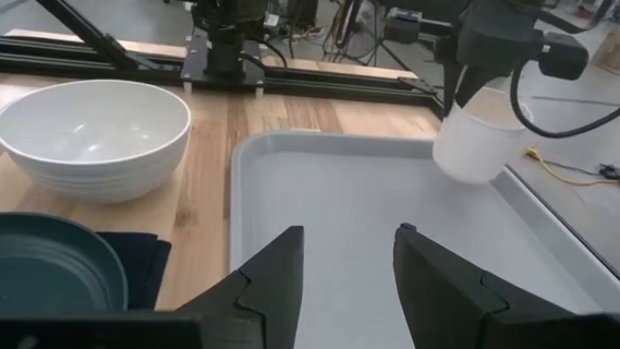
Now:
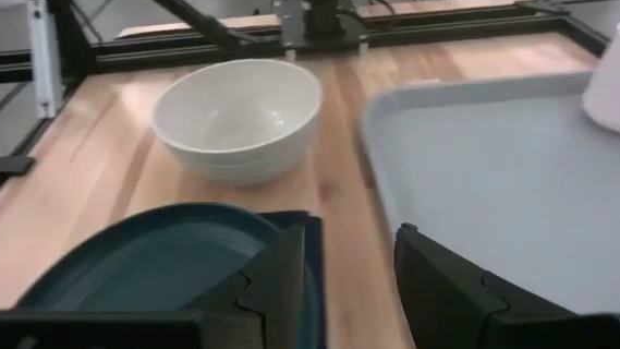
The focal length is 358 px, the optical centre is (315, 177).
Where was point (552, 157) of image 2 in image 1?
[398, 209]
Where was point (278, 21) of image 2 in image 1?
[185, 54]
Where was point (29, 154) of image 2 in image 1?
out of view
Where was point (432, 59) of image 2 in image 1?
[319, 112]
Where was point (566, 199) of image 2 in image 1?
hidden
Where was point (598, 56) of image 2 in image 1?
hidden
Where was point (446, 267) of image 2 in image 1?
on the gripper
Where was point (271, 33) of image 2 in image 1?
[173, 63]
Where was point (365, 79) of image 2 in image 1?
[254, 120]
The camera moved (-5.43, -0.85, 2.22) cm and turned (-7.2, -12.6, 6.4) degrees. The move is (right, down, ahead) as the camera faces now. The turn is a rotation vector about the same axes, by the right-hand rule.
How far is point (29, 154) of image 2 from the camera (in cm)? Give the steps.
Same point in image 1: out of view, so can't triangulate
Depth ≈ 39.3 cm
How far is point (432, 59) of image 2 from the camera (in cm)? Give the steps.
Same point in image 1: (319, 112)
Lens distortion: small
With the camera's turn undone = (319, 112) rotated by (7.2, 12.6, -6.4) degrees = (390, 57)
Parallax in x = 390 − 432 = -42 px
Pixels from centre = 390 − 315 = 75 px
Depth = (focal length × move right − pixels from centre × move ahead) ÷ parallax = (358 × (-5.43) − 75 × 2.22) ÷ (-42) = (-1943.94 − 166.5) ÷ (-42) = -2110.44 ÷ (-42) = 50.2 cm
